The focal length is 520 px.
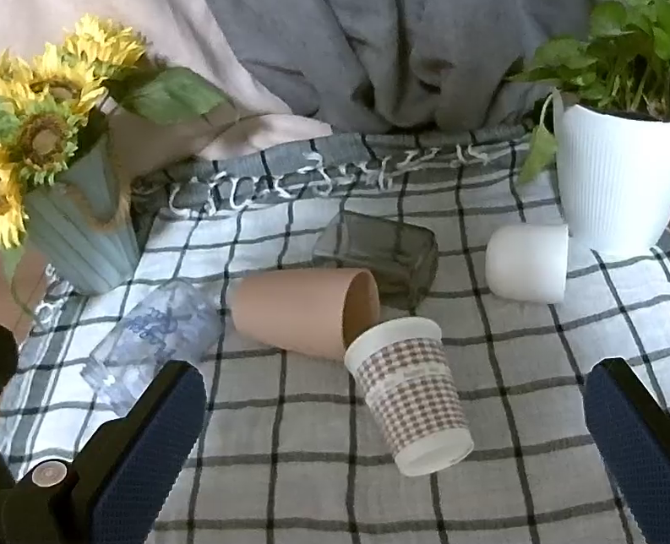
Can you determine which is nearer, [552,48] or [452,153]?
[552,48]

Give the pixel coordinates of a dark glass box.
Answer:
(378, 252)

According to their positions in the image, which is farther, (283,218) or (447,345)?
(283,218)

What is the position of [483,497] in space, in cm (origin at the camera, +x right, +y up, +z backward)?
(9.4, -15.2, -31.4)

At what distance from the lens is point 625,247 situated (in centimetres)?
42.5

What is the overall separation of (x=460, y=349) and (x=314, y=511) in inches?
6.74

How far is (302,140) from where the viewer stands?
610mm

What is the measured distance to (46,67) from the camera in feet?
1.333

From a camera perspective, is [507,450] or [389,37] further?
[389,37]

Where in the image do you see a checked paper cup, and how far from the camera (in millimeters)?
(416, 400), 318 millimeters

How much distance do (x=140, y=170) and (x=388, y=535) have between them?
50.3cm

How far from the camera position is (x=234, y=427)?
1.291 ft

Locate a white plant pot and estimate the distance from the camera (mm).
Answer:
(627, 175), 363 mm

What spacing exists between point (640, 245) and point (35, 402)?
59.8 centimetres

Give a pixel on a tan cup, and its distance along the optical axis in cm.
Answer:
(306, 312), 38.8 cm

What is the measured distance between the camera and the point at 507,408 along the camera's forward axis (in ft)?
1.175

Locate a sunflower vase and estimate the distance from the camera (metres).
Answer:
(82, 225), 0.478 metres

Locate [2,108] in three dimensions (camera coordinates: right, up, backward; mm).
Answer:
(-290, 129, -364)

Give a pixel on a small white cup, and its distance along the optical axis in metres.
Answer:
(525, 263), 0.400 metres

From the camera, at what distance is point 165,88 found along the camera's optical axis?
0.481m

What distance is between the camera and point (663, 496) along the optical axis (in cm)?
6.9

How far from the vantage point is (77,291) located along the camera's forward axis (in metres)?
0.551

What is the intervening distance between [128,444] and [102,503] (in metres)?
0.014
